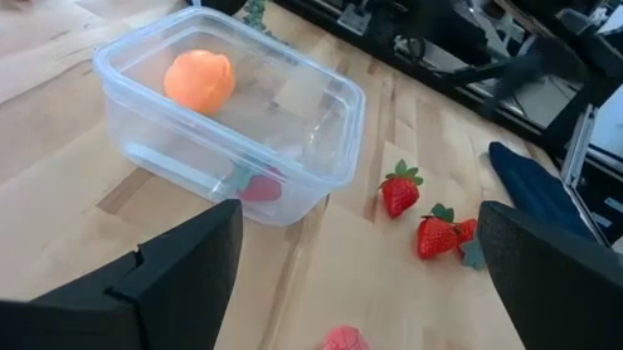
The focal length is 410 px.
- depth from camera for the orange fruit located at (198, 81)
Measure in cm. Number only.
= 31.4
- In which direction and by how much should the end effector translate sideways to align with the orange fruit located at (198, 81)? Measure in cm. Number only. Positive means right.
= -10.9
